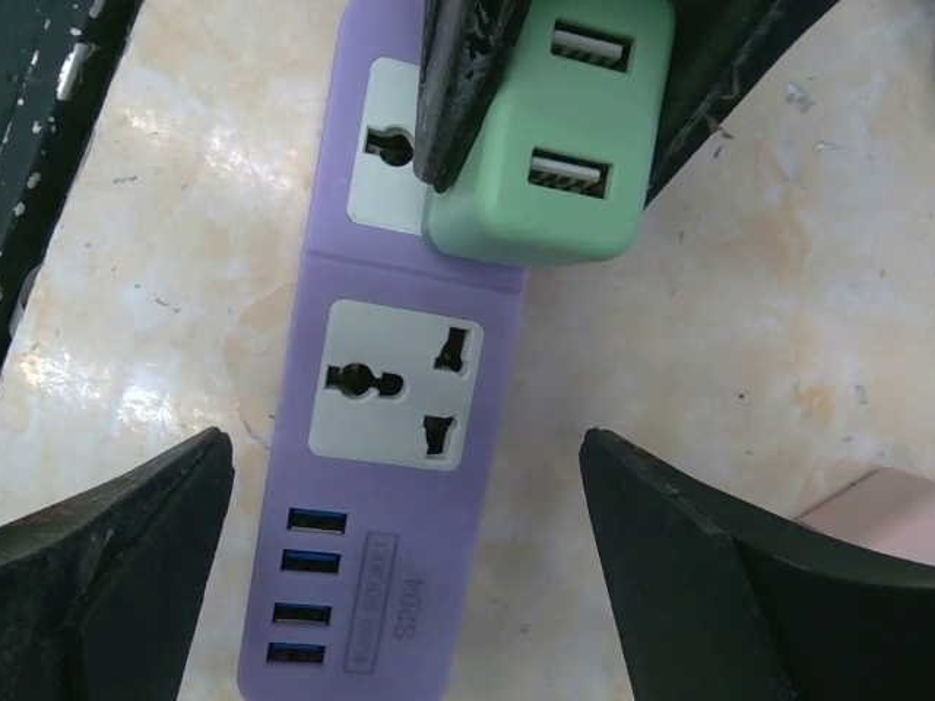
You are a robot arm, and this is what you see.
[request] Someone meant to say 'the left one' of the purple power strip and the green USB plug, as the camera sees them, but said 'the right one' by mistake. Which did they intend, the green USB plug or the purple power strip?
[reply] the purple power strip
[request] If the photo were rotated 90 degrees clockwise, which would be further left: the purple power strip or the green USB plug?
[reply] the purple power strip
[request] A helper must lay a rope straight from the camera to one object. Which requires the shortest rope, the green USB plug or the purple power strip?
[reply] the green USB plug
[request] To widen the gap between the purple power strip and the green USB plug by moving only the purple power strip, should it be shoved right or left in the image?
[reply] left
